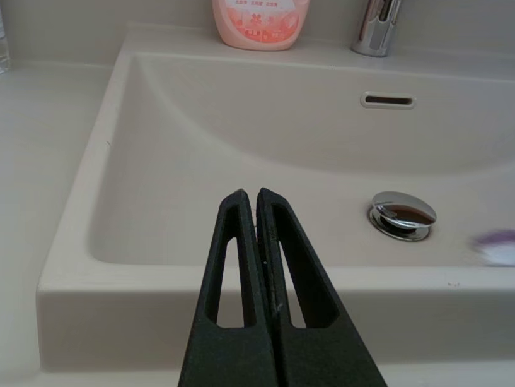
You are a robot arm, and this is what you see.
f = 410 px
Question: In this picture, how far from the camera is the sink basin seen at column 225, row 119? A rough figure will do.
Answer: 19 inches.

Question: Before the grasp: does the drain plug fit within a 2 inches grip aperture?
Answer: No.

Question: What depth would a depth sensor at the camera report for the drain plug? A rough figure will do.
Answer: 18 inches.

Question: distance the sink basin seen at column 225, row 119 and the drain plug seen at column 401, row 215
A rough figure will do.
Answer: 9 inches.

